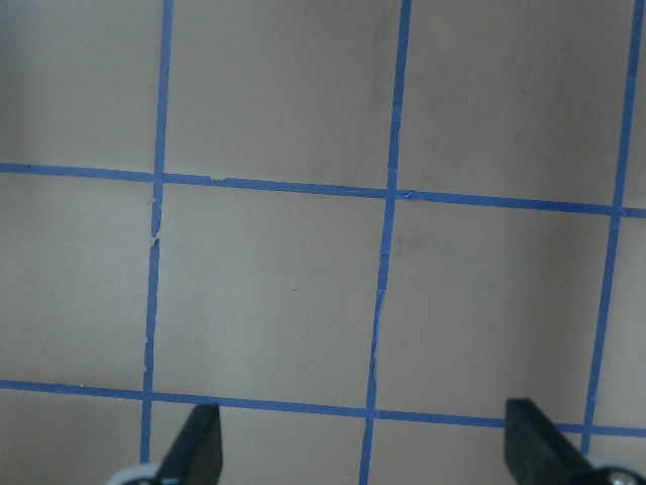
Is the separation between point (320, 255) and the camera under 9 in?
Options: No | Yes
No
What's the depth to point (553, 98)?
Options: 12.1 in | 29.3 in | 18.8 in
18.8 in
How far away from the viewer does point (581, 351) sit?
Options: 11.5 in | 6.8 in | 33.3 in | 19.6 in
19.6 in
Depth of point (391, 169) from the viewer?
Options: 12.2 in | 46.5 in | 19.1 in | 29.8 in
19.1 in
please estimate depth for point (555, 118)
Options: 8.8 in | 18.9 in
18.9 in
